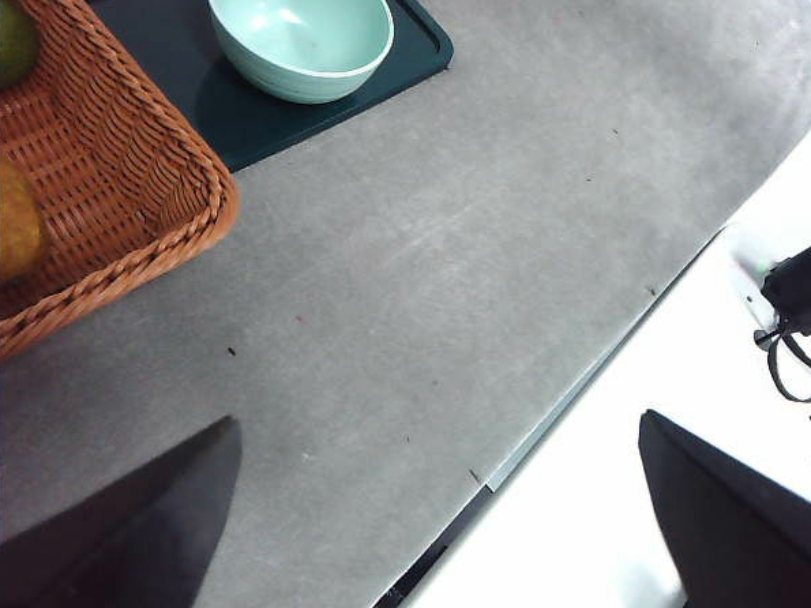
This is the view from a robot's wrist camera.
State the distance between the gripper fingertips and the brown wicker basket located at 136,195. Report lengths in mm. A rough figure will do. -> About 300 millimeters straight-line.
